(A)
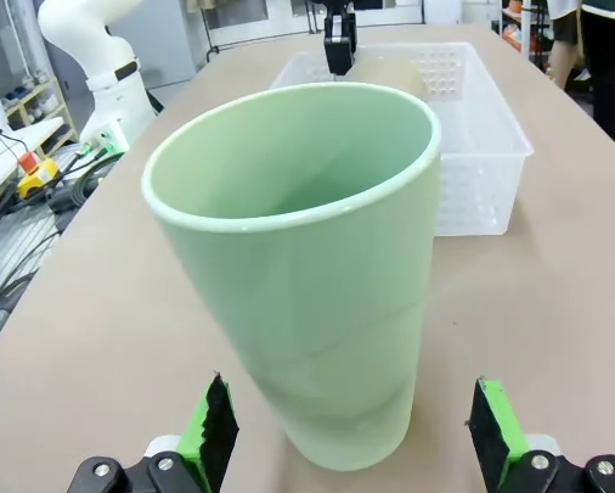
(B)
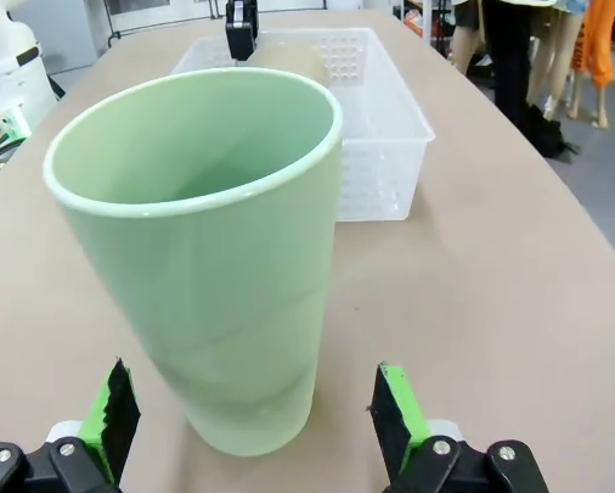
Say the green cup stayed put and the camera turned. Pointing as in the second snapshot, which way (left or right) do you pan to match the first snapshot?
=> left
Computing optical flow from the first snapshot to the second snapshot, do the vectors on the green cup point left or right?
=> left
